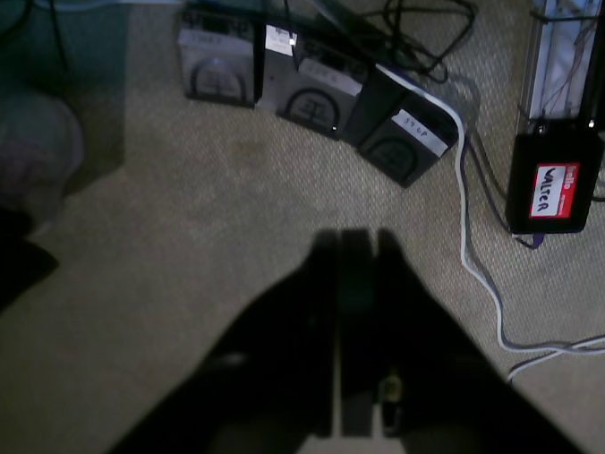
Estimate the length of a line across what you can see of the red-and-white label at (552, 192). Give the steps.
Physical size ~ 7.0 cm
Edge pixels: (548, 217), (559, 163)
Size in the image = sqrt((559 - 548)**2 + (217 - 163)**2) = 55 px
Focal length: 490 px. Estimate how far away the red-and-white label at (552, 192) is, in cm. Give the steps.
Depth = focal length * physical size / size in the image = 490 * 7.0 / 55 = 62.4 cm
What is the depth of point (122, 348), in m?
1.019
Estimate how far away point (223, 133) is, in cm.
71.5
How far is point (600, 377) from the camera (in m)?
0.973
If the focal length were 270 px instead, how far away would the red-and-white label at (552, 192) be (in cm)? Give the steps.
Depth = focal length * physical size / size in the image = 270 * 7.0 / 55 = 34.4 cm
